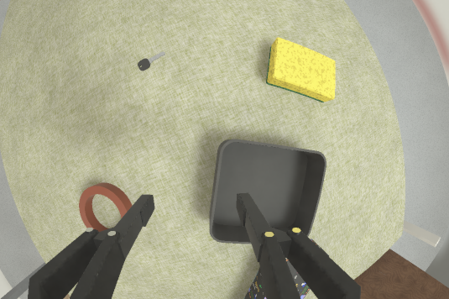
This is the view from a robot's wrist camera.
How far off are the gripper fingertips from the spot at <185, 84>?
(a) 39 cm (b) 80 cm (c) 164 cm (d) 19 cm

d

Does the sponge at pixel <301, 70> lie on the left-hand or right-hand side of the gripper?
(a) right (b) left

a

Find the left/right offset of the key at pixel <148, 62> relative to the tips of the gripper.
(a) 8 cm right (b) 8 cm left

b

In the image, to point at the sponge at pixel <301, 70>, up or down for the end effector?
(a) up (b) down

a

I need to know whether the bin at pixel <268, 184> is less than 40 cm from the hand's fingertips.
(a) No (b) Yes

b

What is the Euclidean distance from the gripper fingertips to the roll of tape at pixel <107, 191>?
(a) 19 cm (b) 90 cm (c) 9 cm (d) 41 cm

a

How far do you have to raise or lower the gripper, in its own frame, to point straight at the key at pixel <148, 62>?
(a) 16 cm up (b) 16 cm down

a

